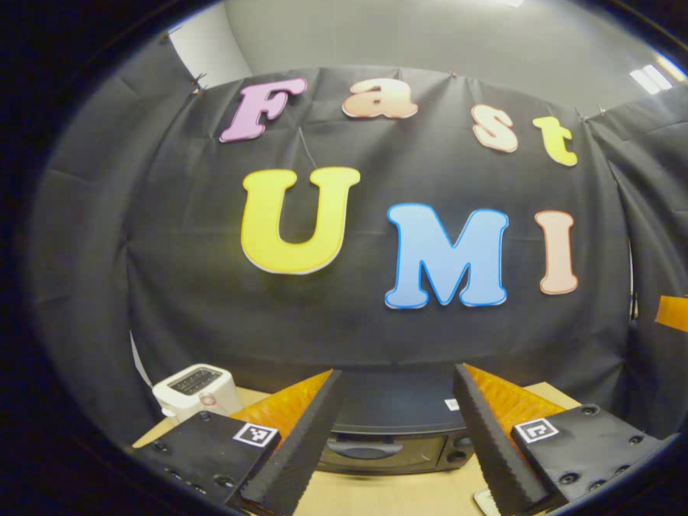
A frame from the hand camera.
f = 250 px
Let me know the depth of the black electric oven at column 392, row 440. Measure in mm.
about 283mm
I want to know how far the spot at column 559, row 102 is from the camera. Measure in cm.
about 56.9cm
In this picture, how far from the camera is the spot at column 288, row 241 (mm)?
about 670mm
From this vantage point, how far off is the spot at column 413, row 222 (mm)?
about 640mm
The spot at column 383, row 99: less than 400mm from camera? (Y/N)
N
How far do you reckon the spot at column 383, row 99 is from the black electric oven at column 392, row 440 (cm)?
about 102.0cm
